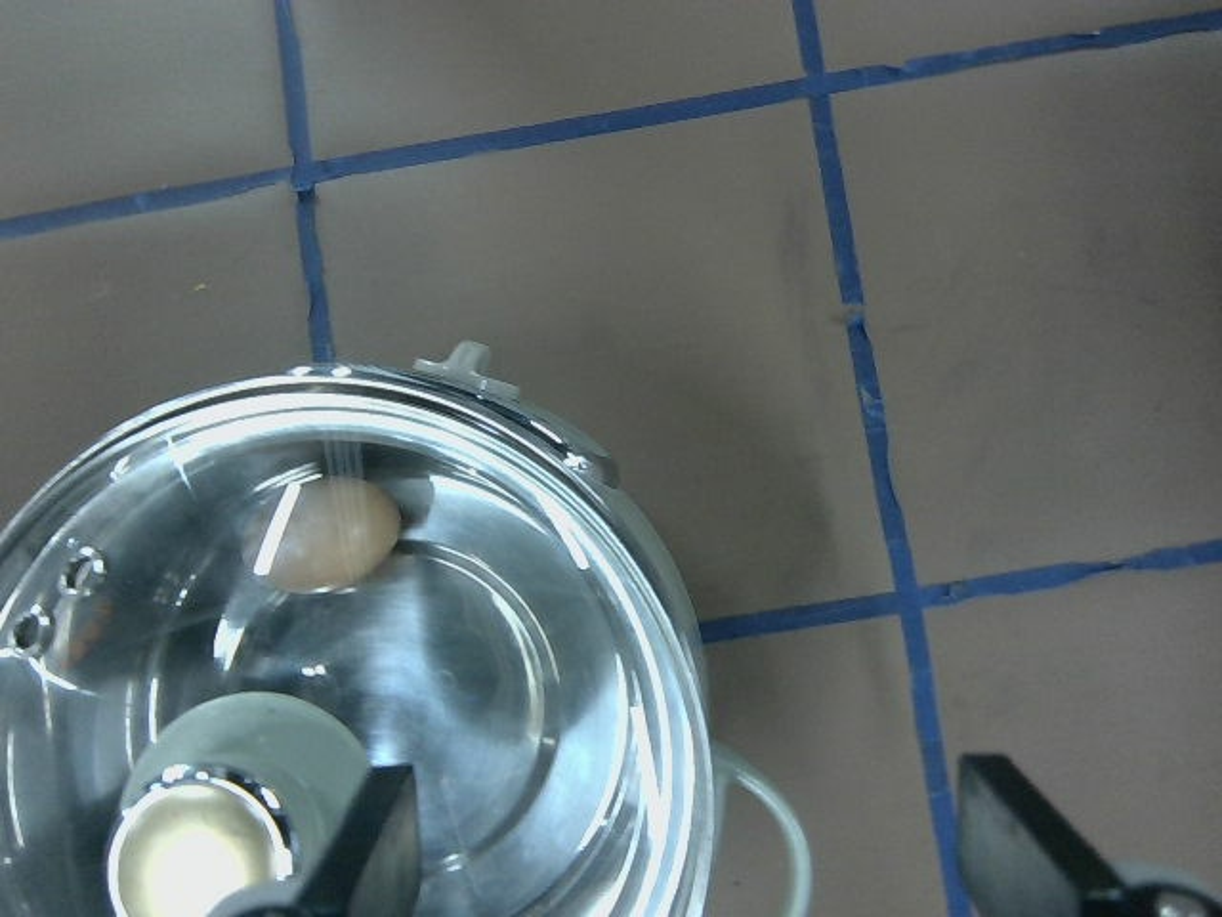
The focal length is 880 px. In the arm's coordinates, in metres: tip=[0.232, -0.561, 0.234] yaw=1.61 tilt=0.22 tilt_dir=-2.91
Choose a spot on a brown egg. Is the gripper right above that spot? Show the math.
Brown egg: pixel (325, 535)
Where the gripper would land: (673, 701)
Gap right in the picture ≈ -0.128 m
Gap up in the picture ≈ 0.054 m
Picture right, in the arm's axes = (cos(yaw), sin(yaw)) = (cos(1.61), sin(1.61)) = (-0.039, 0.999)
Picture up, in the arm's axes = (-sin(yaw), cos(yaw)) = (-0.999, -0.039)
Move = gap right × picture right + gap up × picture up = -0.128 × (-0.039, 0.999) + 0.054 × (-0.999, -0.039) = (-0.049, -0.130) m
Target = tip + move = (0.232, -0.561) + (-0.049, -0.130) = (0.183, -0.691) m
Distance to move = √((-0.049)² + (-0.130)²) = 0.139 m
Lined up (within 0.02 m)? 0.139 ≥ 0.02, so no
